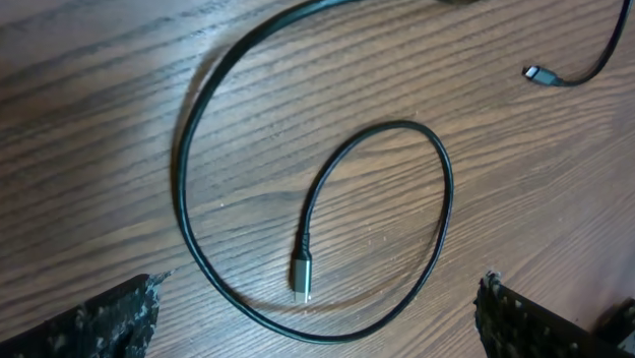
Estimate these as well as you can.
Prompt: please estimate depth for the spot at pixel [32, 269]
[A] 9.6in
[B] 5.6in
Response: [B] 5.6in

Prompt: Tell me the distance between the spot at pixel [93, 54] and the spot at pixel [148, 237].
[A] 1.6in
[B] 3.3in
Response: [B] 3.3in

Prompt: In terms of depth, which comes first from the camera: the spot at pixel [51, 302] or the spot at pixel [507, 92]?
[A] the spot at pixel [507, 92]
[B] the spot at pixel [51, 302]
Response: [B] the spot at pixel [51, 302]

Prompt: Estimate how far the spot at pixel [51, 302] lies from the spot at pixel [507, 92] in the physical scene.
[A] 4.4in
[B] 12.2in
[C] 6.2in
[D] 8.7in
Response: [B] 12.2in

Prompt: the depth at the spot at pixel [497, 294]?
[A] 1.3in
[B] 3.3in
[C] 2.1in
Response: [B] 3.3in

Prompt: closest to cam between the spot at pixel [93, 54] and the spot at pixel [148, 237]?
[A] the spot at pixel [148, 237]
[B] the spot at pixel [93, 54]
Response: [B] the spot at pixel [93, 54]

Prompt: If I'm looking through this camera, how far away is the spot at pixel [82, 250]?
[A] 13.8in
[B] 5.8in
[C] 9.0in
Response: [B] 5.8in

Prompt: Roughly how far is the spot at pixel [82, 250] from the spot at pixel [32, 269] in the actual scene (inches)?
Response: 0.8in.

